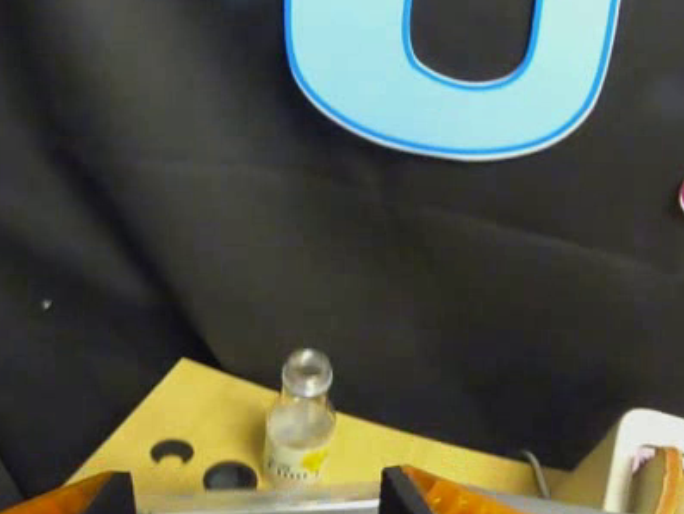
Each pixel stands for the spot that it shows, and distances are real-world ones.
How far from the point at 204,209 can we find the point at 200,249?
5.2 cm

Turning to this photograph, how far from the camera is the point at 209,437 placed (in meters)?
0.573

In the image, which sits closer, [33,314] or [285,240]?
[285,240]

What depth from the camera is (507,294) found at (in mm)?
527

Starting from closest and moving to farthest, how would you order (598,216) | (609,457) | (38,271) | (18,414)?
(609,457) → (598,216) → (38,271) → (18,414)

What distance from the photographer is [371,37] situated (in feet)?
1.404

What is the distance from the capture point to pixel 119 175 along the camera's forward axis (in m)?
0.525

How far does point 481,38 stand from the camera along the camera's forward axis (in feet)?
1.349

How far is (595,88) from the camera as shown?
1.337 ft

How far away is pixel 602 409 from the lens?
1.869ft

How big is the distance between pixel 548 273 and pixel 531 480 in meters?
0.277

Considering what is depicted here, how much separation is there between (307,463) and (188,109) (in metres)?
0.396

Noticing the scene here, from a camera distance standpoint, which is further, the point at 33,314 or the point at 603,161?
the point at 33,314

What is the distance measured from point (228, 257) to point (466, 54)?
0.324m

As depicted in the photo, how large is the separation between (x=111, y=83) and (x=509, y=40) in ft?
1.204

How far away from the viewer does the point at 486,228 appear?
19.59 inches

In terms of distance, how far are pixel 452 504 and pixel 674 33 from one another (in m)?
0.443

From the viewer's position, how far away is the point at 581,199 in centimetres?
46.1

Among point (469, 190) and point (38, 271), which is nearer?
point (469, 190)

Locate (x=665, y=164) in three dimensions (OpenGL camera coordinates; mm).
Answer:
(291, 89, -423)

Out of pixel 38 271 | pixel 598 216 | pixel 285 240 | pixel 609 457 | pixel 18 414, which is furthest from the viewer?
pixel 18 414

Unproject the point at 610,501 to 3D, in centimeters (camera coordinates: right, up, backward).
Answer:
(22.1, -21.5, -35.9)

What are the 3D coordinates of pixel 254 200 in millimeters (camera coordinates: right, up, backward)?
(-84, 62, -524)
